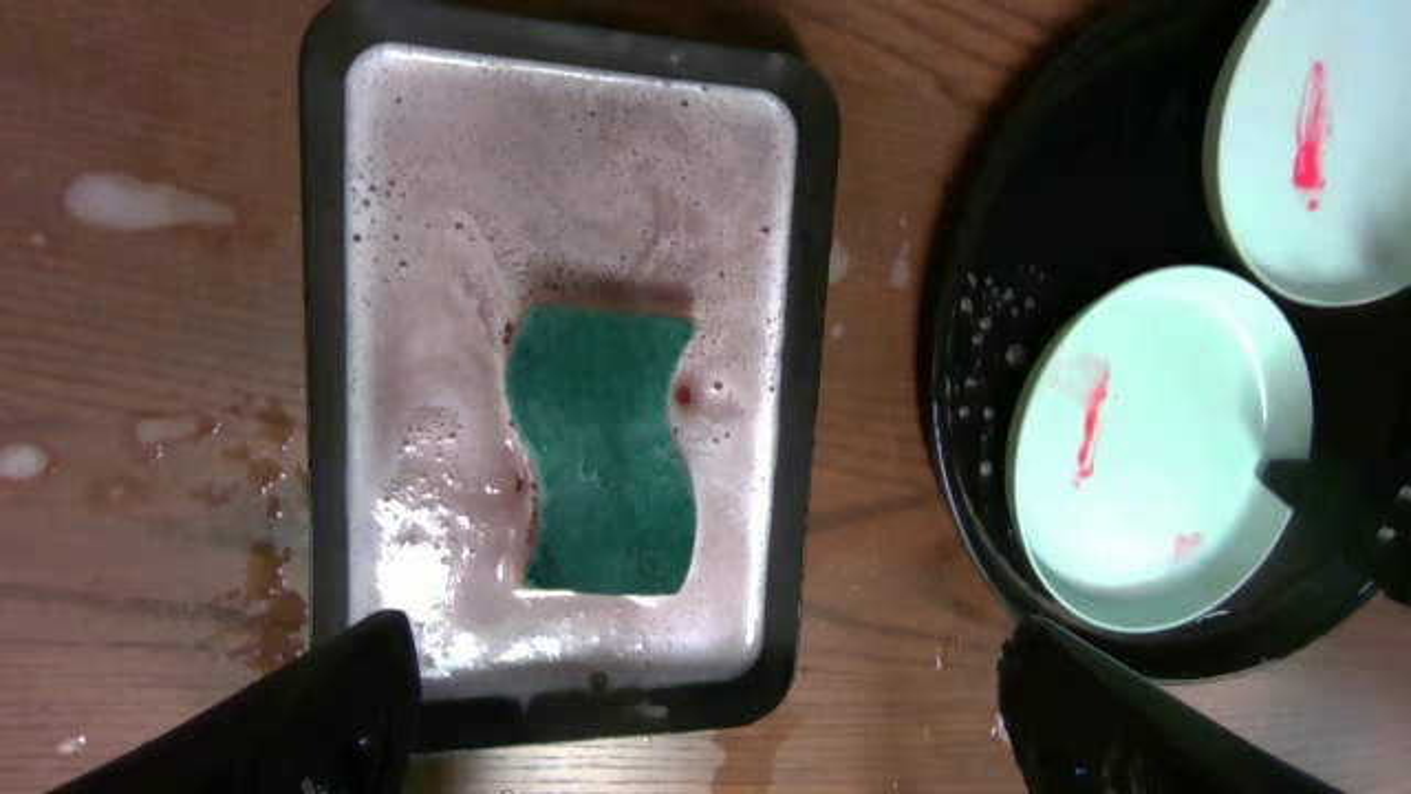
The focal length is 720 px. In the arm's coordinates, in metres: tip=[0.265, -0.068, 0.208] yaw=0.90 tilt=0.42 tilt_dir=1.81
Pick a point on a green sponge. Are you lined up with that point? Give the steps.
Green sponge: at (596, 356)
Spot straight below the gripper: (580, 425)
Gap right in the image ≈ 0.007 m
Gap up in the image ≈ 0.027 m
Image right, in the arm's axes = (cos(yaw), sin(yaw)) = (cos(0.90), sin(0.90)) = (0.622, 0.783)
Image up, in the arm's axes = (-sin(yaw), cos(yaw)) = (-0.783, 0.622)
Move = gap right * image right + gap up * image up = 0.007 * (0.622, 0.783) + 0.027 * (-0.783, 0.622) = (-0.017, 0.022) m
Goal = tip + move = (0.265, -0.068) + (-0.017, 0.022) = (0.248, -0.046) m
Distance to move = sqrt((-0.017)^2 + 0.022^2) = 0.028 m
Lined up (within 0.02 m)? 0.028 >= 0.02, so no
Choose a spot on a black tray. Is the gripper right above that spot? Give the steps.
Black tray: at (596, 713)
Spot straight below the gripper: (580, 425)
Gap right in the image ≈ 0.006 m
Gap up in the image ≈ -0.124 m
Image right, in the arm's axes = (cos(yaw), sin(yaw)) = (cos(0.90), sin(0.90)) = (0.622, 0.783)
Image up, in the arm's axes = (-sin(yaw), cos(yaw)) = (-0.783, 0.622)
Move = gap right * image right + gap up * image up = 0.006 * (0.622, 0.783) + (-0.124) * (-0.783, 0.622) = (0.101, -0.072) m
Goal = tip + move = (0.265, -0.068) + (0.101, -0.072) = (0.366, -0.140) m
Distance to move = sqrt(0.101^2 + (-0.072)^2) = 0.124 m
Lined up (within 0.02 m)? 0.124 >= 0.02, so no
